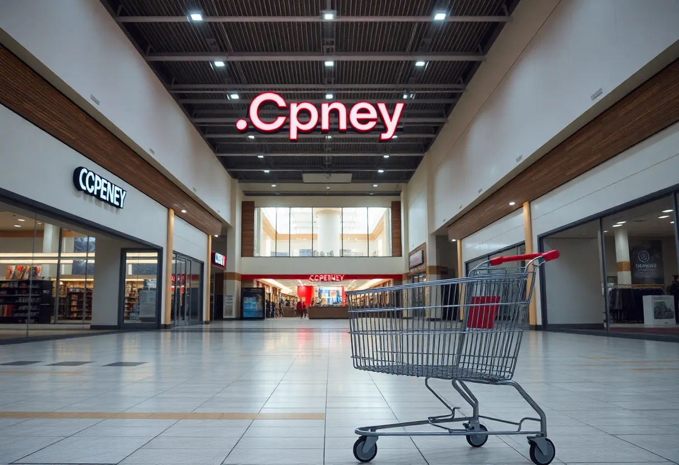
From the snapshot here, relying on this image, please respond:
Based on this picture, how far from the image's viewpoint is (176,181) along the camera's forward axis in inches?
635

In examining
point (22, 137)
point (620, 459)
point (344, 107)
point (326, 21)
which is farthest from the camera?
point (344, 107)

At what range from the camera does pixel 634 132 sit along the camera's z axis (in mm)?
8516

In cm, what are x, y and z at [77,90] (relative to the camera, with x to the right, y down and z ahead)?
(-472, -256, 942)

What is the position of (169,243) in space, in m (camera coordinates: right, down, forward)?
(-5.35, 0.36, 16.42)

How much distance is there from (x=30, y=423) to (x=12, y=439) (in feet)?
1.28

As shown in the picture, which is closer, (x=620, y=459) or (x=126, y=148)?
(x=620, y=459)

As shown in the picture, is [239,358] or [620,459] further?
[239,358]

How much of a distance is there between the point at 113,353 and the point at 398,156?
1789 centimetres

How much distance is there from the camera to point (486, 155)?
48.2ft

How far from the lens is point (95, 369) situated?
19.0ft

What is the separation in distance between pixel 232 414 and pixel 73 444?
980mm

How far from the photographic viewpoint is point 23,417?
10.5 feet

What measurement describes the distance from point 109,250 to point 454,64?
1124cm

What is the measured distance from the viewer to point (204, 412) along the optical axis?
3.38m

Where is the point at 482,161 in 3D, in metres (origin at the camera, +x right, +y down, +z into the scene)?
(4.12, -2.03, 15.01)

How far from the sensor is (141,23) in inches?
473

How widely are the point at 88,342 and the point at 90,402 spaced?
7.24 m

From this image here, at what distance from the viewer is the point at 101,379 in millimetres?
4969

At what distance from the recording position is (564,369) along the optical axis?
217 inches

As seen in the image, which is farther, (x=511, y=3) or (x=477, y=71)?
(x=477, y=71)

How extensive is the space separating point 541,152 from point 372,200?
18.1 metres

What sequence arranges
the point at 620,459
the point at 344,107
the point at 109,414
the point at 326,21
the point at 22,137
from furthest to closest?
1. the point at 344,107
2. the point at 326,21
3. the point at 22,137
4. the point at 109,414
5. the point at 620,459
